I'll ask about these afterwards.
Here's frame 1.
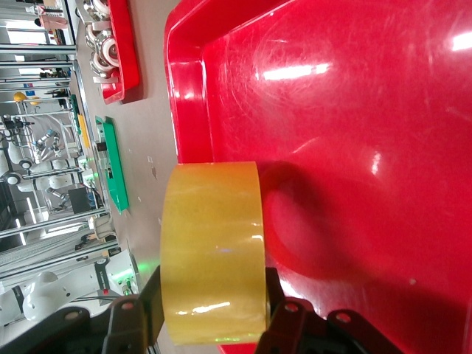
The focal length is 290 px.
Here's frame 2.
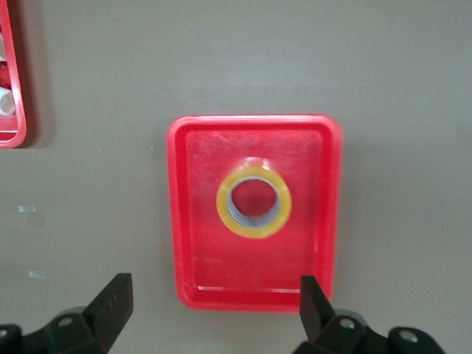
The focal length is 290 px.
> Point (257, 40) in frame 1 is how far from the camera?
around 0.186 m
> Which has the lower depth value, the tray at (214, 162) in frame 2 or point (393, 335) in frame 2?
point (393, 335) in frame 2
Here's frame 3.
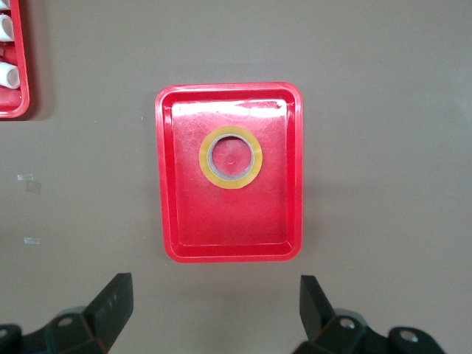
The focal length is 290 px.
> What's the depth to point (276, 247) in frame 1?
around 0.220 m
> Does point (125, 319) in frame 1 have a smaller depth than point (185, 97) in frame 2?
yes
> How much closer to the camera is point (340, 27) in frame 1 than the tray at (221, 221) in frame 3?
0.440 m
